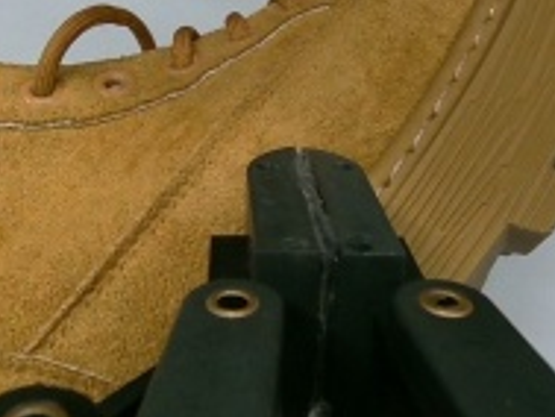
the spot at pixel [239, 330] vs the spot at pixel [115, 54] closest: the spot at pixel [239, 330]
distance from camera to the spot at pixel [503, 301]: 21.6 cm
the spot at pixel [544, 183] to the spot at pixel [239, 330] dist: 8.0 cm
